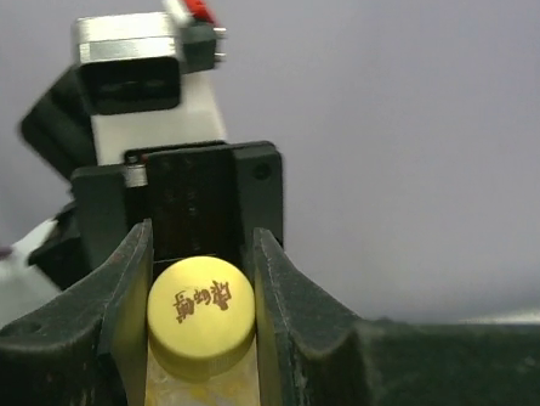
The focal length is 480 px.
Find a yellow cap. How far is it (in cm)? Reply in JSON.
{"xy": [203, 300], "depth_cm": 11.7}
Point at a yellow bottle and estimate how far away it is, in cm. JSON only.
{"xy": [203, 405], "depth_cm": 11.9}
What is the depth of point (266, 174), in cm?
19.9
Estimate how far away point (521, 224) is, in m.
0.703
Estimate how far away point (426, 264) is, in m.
0.734
